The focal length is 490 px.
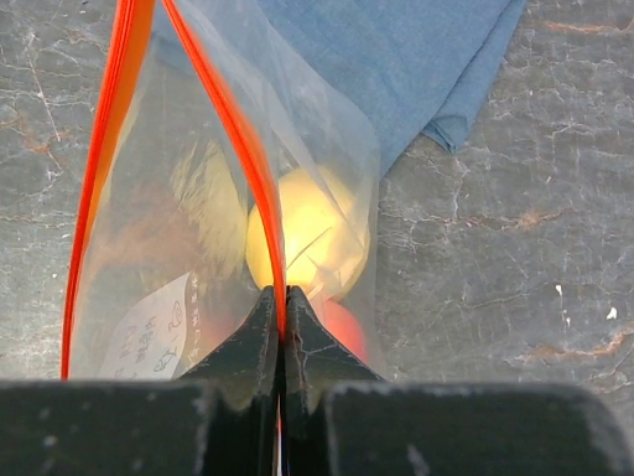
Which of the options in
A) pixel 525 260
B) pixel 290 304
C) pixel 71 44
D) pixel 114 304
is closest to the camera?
pixel 290 304

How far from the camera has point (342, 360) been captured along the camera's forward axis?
0.090 metres

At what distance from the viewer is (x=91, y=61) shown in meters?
0.330

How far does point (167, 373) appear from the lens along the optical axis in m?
0.307

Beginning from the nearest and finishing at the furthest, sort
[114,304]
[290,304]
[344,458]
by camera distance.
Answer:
[344,458]
[290,304]
[114,304]

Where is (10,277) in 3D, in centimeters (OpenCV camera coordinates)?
(-19.9, 2.5, 30.0)

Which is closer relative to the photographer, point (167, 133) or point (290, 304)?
point (290, 304)

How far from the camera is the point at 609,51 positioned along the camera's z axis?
1.369ft

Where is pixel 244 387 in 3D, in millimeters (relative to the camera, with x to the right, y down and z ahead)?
(-11, 23, 75)

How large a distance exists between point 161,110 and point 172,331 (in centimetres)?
15.2

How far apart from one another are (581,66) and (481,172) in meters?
0.135

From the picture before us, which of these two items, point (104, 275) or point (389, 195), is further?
point (389, 195)

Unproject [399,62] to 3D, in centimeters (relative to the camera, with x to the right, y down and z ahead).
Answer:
(6.0, -12.9, 35.8)

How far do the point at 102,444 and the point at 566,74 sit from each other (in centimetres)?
45.8

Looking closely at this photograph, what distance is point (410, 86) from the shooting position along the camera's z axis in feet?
1.162

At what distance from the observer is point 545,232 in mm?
381

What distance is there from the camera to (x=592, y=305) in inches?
14.94

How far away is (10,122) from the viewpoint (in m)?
0.313

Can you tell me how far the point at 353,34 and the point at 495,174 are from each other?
0.151 meters

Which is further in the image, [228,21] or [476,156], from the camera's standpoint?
[476,156]

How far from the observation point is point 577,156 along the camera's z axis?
396mm

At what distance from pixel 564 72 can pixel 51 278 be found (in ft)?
1.382
